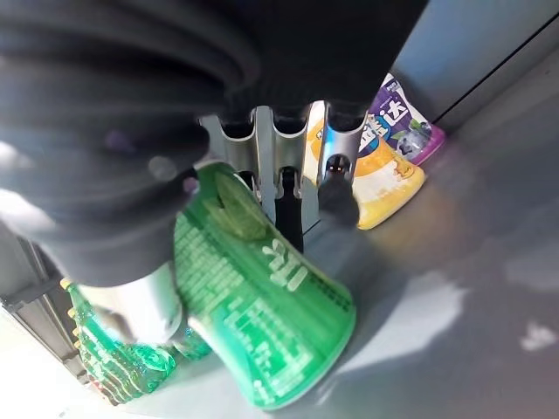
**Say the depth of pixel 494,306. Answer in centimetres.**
9.1

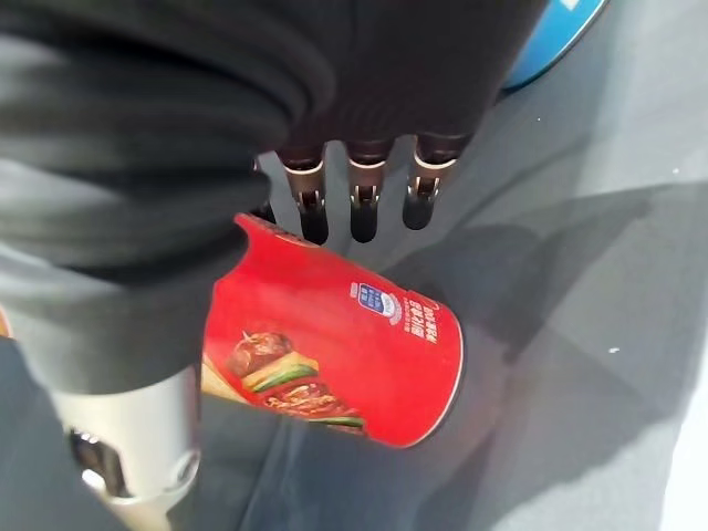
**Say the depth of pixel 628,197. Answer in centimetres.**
12.7

